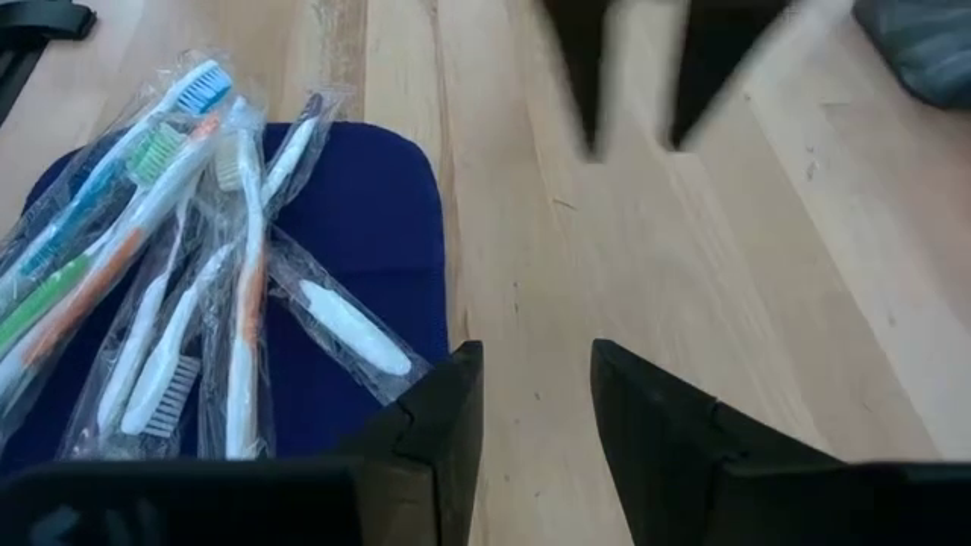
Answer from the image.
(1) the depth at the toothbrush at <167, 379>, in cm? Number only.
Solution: 17.8
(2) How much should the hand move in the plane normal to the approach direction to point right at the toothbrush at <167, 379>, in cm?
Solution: 12.7 left; 4.2 down
